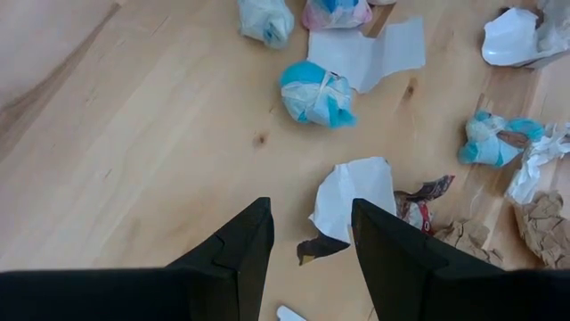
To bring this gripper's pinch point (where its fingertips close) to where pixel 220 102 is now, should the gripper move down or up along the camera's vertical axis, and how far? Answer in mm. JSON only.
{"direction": "up", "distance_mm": 65}

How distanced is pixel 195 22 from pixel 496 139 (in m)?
0.262

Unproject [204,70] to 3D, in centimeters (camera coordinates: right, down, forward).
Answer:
(-6.2, -7.0, 21.7)

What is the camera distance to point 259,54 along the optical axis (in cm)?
22.9

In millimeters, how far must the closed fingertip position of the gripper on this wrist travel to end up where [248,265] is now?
44

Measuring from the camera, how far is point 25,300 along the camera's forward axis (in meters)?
0.034

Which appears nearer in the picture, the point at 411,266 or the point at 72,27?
the point at 411,266

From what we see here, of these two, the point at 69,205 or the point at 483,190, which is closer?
the point at 69,205

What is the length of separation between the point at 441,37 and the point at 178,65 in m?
0.242

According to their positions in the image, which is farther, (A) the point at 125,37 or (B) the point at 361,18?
(B) the point at 361,18

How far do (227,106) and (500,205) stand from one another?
25.8 centimetres

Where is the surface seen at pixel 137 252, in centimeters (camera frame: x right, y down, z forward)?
(-9.8, 5.8, 18.8)

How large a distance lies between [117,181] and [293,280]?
140 millimetres

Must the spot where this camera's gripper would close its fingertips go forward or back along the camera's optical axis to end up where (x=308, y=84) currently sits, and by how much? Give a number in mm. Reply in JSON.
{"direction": "forward", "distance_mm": 94}

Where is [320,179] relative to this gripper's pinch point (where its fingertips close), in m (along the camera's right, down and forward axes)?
(0.016, -0.007, 0.116)

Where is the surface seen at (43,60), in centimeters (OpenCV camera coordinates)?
(-16.5, -7.0, 19.2)

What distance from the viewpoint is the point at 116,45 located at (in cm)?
20.5

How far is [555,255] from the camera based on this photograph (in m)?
0.254

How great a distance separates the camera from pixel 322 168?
0.745 feet

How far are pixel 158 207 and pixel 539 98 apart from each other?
37.3 centimetres

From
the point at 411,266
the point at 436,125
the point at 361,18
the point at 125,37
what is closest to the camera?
the point at 411,266

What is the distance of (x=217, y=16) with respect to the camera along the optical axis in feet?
0.743

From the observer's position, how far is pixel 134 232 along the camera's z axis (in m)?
0.190

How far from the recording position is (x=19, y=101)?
0.185m

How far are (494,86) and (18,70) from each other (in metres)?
0.393

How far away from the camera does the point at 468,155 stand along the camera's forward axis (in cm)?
25.1

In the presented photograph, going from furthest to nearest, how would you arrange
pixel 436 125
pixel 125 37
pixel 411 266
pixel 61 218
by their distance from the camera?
pixel 436 125 > pixel 125 37 > pixel 61 218 > pixel 411 266
